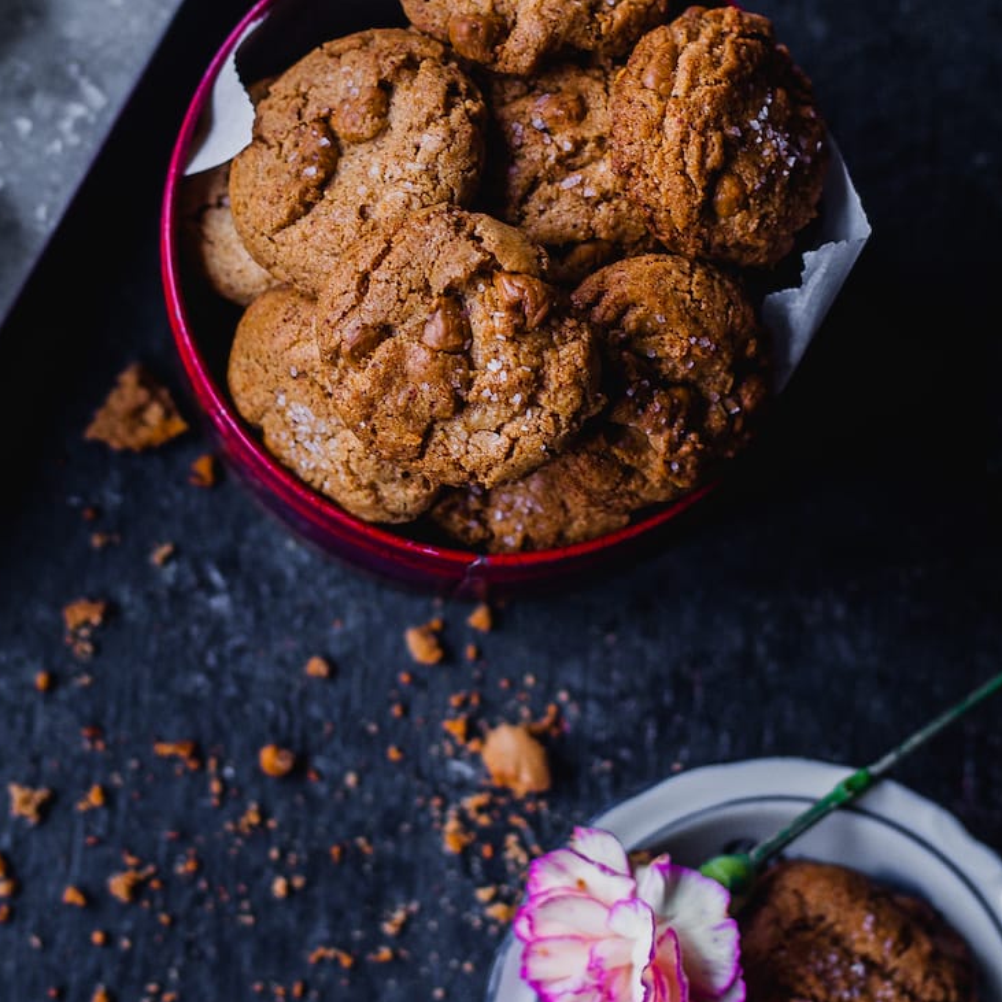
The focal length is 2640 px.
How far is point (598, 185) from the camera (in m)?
0.57
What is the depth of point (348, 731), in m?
0.71
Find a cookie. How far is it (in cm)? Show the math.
Position in the image: (455, 350)
Edge pixels: (355, 255), (559, 448)
Span in the image = √((559 − 355)² + (448 − 255)²) = 281 px
True span ≈ 5.9 cm
Distance = focal length × true span ÷ span in the image = 2640 × 5.9 ÷ 281 = 55.4 cm
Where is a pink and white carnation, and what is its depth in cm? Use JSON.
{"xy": [631, 958], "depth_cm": 61.4}
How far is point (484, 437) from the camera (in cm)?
55.0
